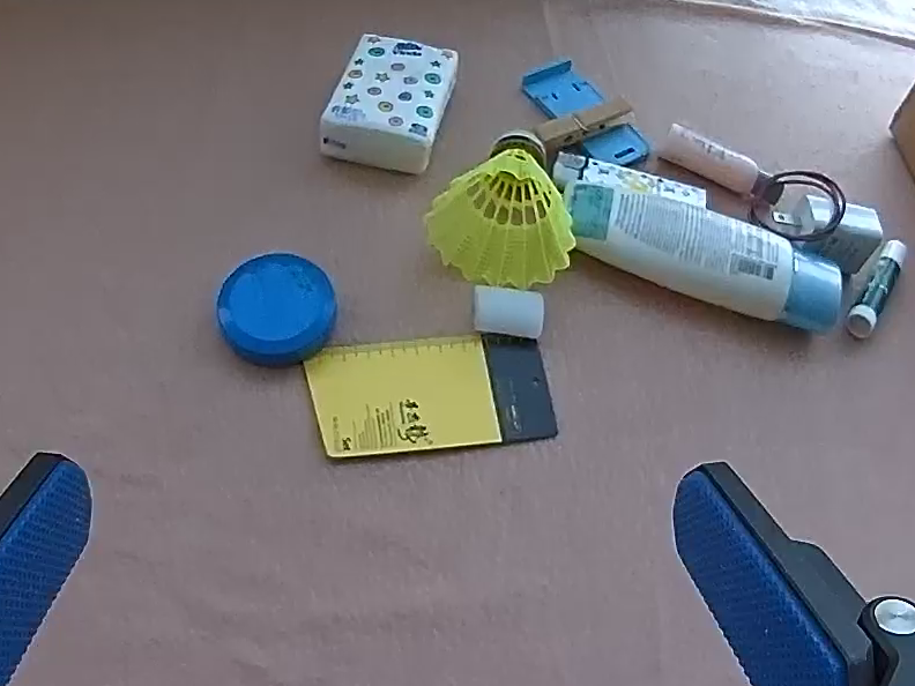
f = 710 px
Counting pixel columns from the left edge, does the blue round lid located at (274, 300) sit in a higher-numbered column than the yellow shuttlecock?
No
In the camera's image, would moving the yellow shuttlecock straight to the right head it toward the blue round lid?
No
